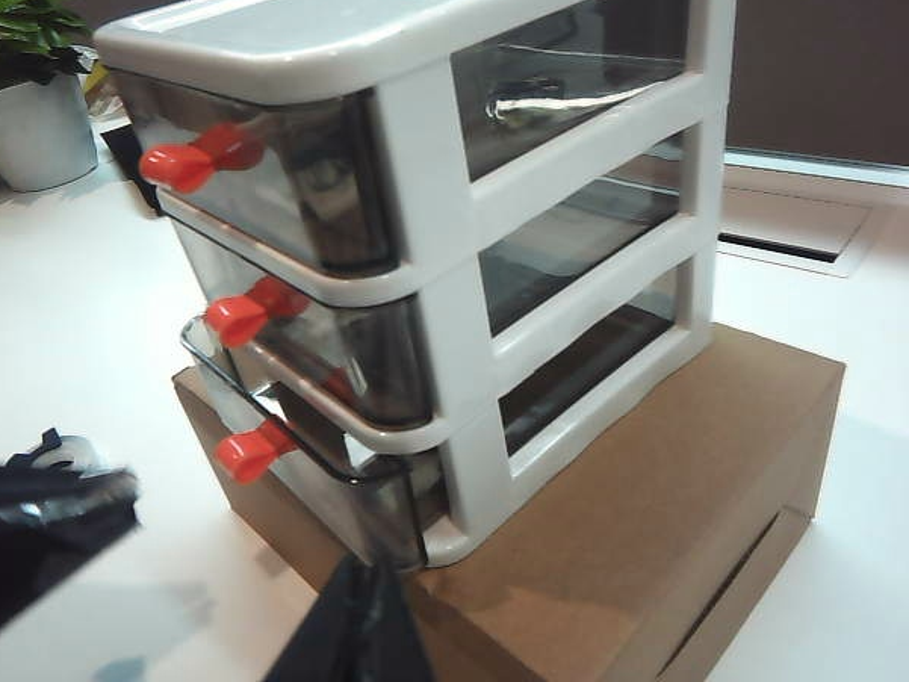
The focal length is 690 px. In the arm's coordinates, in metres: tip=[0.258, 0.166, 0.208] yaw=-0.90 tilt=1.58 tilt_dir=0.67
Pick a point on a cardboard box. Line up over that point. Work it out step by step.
Cardboard box: pixel (652, 531)
Spot straight below the gripper: below the image
Error right in the image ≈ 0.064 m
Error up in the image ≈ 0.088 m
Image right, in the arm's axes = (cos(yaw), sin(yaw)) = (cos(-0.90), sin(-0.90)) = (0.622, -0.783)
Image up, in the arm's axes = (-sin(yaw), cos(yaw)) = (0.783, 0.622)
Move = error right × image right + error up × image up = 0.064 × (0.622, -0.783) + 0.088 × (0.783, 0.622) = (0.109, 0.005) m
New position = tip + move = (0.258, 0.166) + (0.109, 0.005) = (0.367, 0.171) m
Distance to move = √(0.109² + 0.005²) = 0.109 m
Lined up before moving (within 0.02 m)? 0.109 ≥ 0.02, so no
